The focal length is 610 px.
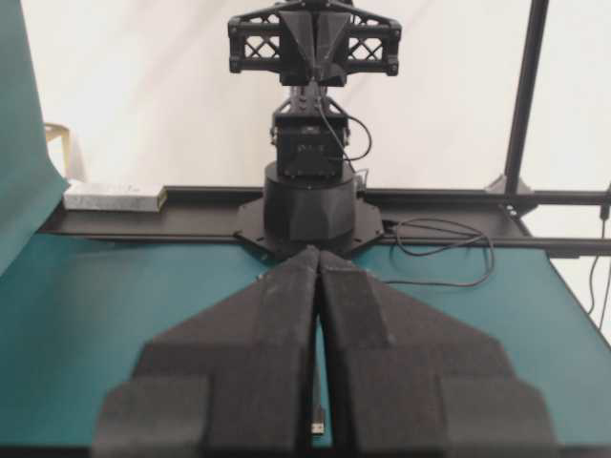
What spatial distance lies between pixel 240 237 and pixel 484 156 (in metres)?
0.73

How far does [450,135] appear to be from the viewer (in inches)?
50.94

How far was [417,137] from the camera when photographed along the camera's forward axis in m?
1.30

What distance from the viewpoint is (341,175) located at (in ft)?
2.45

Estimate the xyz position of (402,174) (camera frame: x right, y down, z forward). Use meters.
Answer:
(0.238, -0.116, 1.343)

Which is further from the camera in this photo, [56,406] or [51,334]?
[51,334]

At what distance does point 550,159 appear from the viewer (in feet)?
4.23

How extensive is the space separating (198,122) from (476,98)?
23.06 inches

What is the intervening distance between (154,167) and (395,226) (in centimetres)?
70.1

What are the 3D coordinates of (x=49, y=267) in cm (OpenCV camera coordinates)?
(-30.1, 5.0, 74.4)

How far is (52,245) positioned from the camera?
793 millimetres

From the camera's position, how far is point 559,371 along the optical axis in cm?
58.4

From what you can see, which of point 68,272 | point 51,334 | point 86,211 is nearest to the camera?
point 51,334

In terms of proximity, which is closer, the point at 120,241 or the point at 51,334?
the point at 51,334

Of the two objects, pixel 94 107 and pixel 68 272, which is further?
pixel 94 107

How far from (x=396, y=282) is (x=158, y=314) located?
0.28m

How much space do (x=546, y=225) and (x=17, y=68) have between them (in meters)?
1.06

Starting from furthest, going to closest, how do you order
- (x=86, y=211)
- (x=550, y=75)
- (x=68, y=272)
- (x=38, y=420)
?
(x=550, y=75) > (x=86, y=211) > (x=68, y=272) > (x=38, y=420)

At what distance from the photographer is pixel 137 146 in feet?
4.39

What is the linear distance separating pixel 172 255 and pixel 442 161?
2.465 feet

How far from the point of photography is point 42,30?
121.5 cm

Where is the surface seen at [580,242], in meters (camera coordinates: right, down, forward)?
(0.381, 0.021, 0.805)

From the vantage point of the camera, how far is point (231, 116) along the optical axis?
4.232 ft
